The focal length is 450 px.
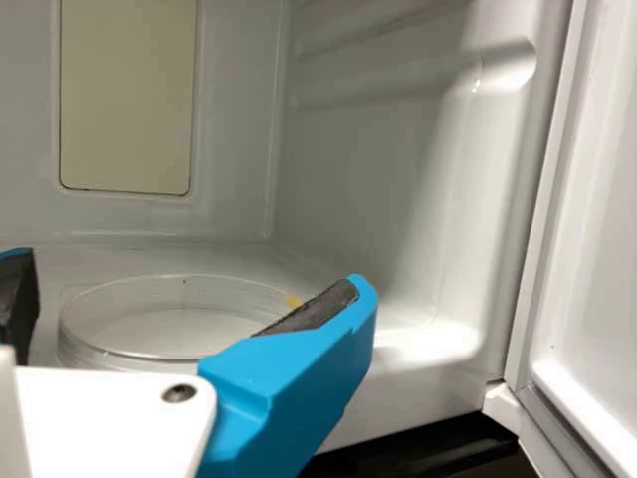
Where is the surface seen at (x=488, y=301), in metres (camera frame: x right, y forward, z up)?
(0.082, 0.216, -0.030)

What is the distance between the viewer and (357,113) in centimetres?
31.9

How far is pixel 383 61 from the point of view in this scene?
293 mm

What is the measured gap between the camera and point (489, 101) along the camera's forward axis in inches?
8.51

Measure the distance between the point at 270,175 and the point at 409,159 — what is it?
18.5 cm

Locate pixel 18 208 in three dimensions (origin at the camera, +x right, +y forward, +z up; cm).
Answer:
(-22.4, 33.8, 2.2)

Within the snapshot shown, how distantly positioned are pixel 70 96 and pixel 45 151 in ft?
0.150

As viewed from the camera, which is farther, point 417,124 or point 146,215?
point 146,215

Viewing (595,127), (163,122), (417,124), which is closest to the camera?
(595,127)

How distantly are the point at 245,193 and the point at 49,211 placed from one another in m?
0.157

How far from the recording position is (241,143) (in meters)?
0.407

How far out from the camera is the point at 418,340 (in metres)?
0.220

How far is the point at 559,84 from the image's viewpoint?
19.3 centimetres

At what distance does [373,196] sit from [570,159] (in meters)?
0.129

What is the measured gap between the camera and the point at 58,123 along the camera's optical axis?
33.8 cm

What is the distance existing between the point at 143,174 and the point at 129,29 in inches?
4.37

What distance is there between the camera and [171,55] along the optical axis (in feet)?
1.197

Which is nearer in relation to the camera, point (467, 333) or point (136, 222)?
point (467, 333)

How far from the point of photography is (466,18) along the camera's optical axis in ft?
0.751

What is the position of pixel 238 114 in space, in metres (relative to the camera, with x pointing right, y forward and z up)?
(-0.071, 0.399, 0.110)

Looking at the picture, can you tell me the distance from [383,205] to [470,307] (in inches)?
3.65

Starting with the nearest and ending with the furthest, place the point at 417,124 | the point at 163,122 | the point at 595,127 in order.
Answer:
1. the point at 595,127
2. the point at 417,124
3. the point at 163,122
